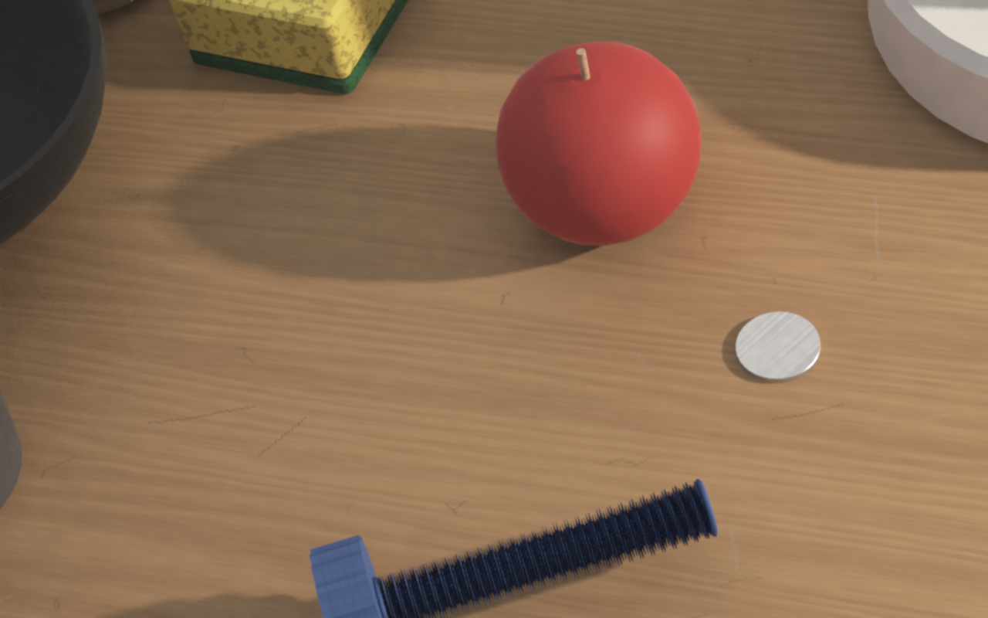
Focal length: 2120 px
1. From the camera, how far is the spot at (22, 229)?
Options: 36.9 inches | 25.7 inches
25.7 inches
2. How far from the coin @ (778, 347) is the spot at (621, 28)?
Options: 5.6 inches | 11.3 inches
5.6 inches
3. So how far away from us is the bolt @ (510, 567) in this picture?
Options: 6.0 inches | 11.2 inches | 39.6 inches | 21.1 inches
21.1 inches
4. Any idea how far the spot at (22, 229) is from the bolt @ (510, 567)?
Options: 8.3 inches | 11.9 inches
8.3 inches
